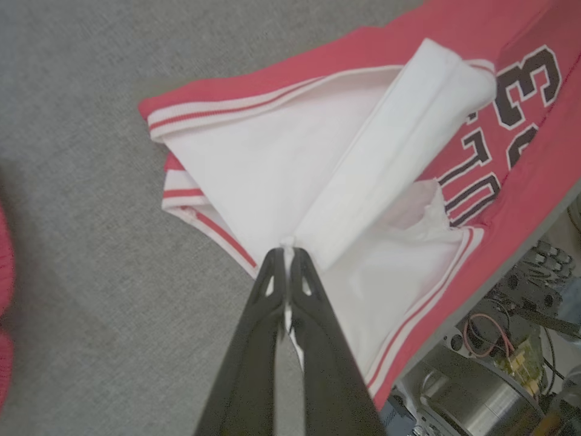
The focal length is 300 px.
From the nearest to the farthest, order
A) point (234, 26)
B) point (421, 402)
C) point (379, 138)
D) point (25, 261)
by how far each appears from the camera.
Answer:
point (379, 138) → point (25, 261) → point (234, 26) → point (421, 402)

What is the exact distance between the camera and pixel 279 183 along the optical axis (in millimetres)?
150

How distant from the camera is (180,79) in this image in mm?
153

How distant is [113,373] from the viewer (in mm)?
150

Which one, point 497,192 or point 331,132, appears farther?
point 497,192

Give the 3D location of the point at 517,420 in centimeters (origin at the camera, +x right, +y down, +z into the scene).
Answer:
(26.7, 23.7, 32.4)

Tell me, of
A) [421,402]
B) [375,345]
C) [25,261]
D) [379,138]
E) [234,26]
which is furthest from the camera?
[421,402]

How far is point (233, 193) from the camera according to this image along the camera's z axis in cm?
14.5

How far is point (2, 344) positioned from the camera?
4.65 inches

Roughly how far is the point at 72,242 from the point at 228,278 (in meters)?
0.08

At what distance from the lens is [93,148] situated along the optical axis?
143mm

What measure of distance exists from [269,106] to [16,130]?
120mm

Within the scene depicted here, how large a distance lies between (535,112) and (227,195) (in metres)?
0.24

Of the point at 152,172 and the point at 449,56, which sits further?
the point at 152,172

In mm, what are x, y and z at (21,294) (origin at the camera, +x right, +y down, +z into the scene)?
(-130, 37, 136)

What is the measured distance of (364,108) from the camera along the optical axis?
0.16 m

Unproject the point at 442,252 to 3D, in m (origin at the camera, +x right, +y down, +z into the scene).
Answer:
(0.098, 0.022, 0.190)

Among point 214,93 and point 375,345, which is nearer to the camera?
point 214,93

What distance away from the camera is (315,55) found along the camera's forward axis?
0.17 meters

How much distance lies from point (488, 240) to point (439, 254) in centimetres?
5.4

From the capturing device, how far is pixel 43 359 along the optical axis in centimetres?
14.0

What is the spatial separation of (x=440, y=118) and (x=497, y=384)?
386mm
